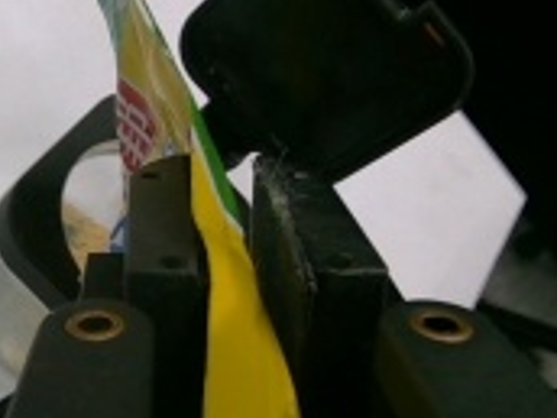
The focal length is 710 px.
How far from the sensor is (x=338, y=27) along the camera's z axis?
21.0 cm

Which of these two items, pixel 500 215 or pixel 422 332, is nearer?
pixel 422 332

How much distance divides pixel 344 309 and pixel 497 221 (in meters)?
0.423

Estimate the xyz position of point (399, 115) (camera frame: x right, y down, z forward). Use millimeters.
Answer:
(35, -28, 218)

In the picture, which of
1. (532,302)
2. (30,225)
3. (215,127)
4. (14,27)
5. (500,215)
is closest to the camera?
(30,225)

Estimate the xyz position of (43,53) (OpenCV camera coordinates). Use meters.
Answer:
(-0.106, -0.070, 0.304)

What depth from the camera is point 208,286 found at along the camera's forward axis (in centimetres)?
8.8

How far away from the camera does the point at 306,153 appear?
237mm

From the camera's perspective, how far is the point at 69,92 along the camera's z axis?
307 millimetres

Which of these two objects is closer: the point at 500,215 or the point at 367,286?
the point at 367,286

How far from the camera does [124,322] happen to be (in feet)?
0.246

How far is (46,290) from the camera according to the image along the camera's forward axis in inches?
7.48

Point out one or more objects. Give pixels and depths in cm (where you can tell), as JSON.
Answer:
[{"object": "yellow snack bag", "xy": [244, 403], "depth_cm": 8.0}, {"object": "clear container", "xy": [1, 270]}]

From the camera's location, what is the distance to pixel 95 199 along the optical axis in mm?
209

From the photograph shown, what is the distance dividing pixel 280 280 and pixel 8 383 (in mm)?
193

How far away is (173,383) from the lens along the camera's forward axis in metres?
0.084

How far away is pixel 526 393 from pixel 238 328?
3.3 cm
